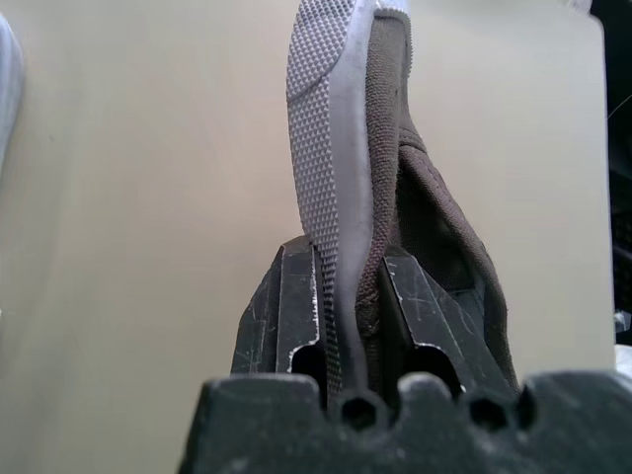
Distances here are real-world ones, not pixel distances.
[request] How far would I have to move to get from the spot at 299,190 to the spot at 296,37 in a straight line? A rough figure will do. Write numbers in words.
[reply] thirty-five millimetres
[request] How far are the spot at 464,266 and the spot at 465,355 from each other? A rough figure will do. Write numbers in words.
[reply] forty-two millimetres
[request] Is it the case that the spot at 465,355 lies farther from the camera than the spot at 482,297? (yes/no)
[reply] no
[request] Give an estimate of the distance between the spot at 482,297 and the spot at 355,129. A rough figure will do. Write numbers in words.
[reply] fifty-three millimetres
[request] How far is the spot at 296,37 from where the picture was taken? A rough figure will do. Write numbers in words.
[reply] eighty-six millimetres
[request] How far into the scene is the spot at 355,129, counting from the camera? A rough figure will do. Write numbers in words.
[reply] seventy-eight millimetres
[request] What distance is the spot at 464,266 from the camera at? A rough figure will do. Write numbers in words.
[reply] ninety-eight millimetres
